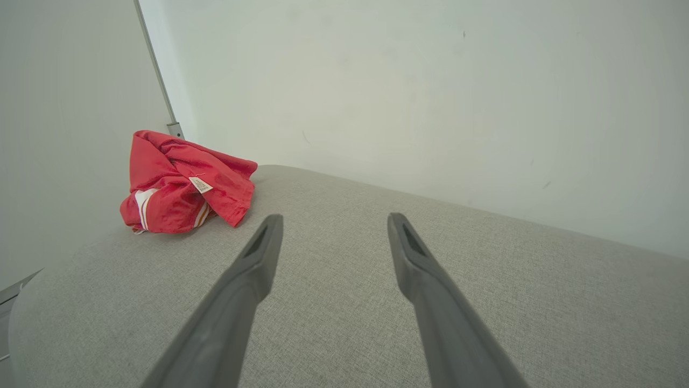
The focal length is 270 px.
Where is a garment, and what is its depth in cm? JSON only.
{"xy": [183, 186], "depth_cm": 36.2}
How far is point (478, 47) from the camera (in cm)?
42.2
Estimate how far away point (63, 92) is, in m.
0.68
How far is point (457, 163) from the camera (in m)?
0.52
